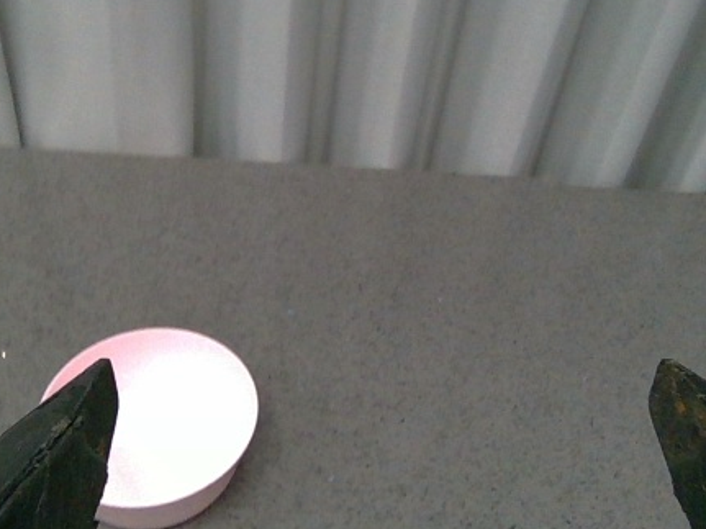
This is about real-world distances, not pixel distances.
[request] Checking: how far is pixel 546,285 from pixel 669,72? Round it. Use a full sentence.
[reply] Between pixel 546,285 and pixel 669,72, the distance is 28cm.
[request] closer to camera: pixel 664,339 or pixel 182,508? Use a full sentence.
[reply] Of the two, pixel 664,339 and pixel 182,508, the one nearest the camera is pixel 182,508.
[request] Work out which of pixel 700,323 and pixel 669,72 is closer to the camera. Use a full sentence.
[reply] Looking at pixel 700,323 and pixel 669,72, the camera sits closer to pixel 700,323.
